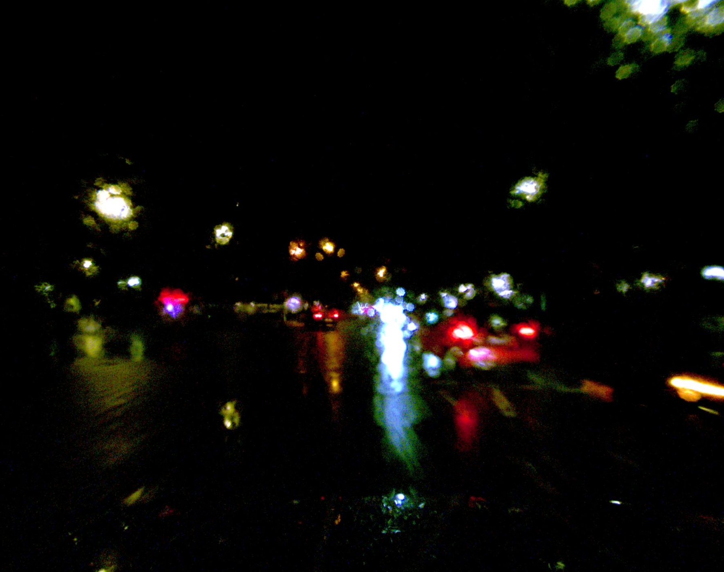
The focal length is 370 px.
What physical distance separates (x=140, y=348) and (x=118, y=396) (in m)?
11.0

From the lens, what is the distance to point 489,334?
7.09m

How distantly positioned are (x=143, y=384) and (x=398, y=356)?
685 centimetres

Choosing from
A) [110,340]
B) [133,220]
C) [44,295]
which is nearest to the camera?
[44,295]

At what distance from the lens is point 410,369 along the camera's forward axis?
898 centimetres

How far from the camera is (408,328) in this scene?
20.9 m

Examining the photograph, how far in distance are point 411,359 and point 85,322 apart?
9038 millimetres

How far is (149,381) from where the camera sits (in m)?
7.90

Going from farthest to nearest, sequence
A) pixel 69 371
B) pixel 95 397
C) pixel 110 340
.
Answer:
pixel 110 340
pixel 69 371
pixel 95 397

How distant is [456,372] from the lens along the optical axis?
24.5 ft

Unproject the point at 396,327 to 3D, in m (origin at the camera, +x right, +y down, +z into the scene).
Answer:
(2.04, 2.49, 22.02)

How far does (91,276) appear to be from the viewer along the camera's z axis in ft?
203

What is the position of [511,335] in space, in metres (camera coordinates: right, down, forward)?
(2.81, 0.95, 7.16)

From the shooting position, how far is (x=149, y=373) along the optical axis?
29.5 ft

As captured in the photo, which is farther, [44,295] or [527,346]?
[44,295]

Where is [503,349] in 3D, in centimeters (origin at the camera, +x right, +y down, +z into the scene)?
(263, 119, 705)

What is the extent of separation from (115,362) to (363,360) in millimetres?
8204

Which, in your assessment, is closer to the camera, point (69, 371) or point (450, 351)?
point (450, 351)

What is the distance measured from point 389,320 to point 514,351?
66.8ft

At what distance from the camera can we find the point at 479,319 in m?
7.28

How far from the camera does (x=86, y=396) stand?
259 inches

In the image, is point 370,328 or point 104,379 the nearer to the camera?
point 104,379

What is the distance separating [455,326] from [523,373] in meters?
1.50
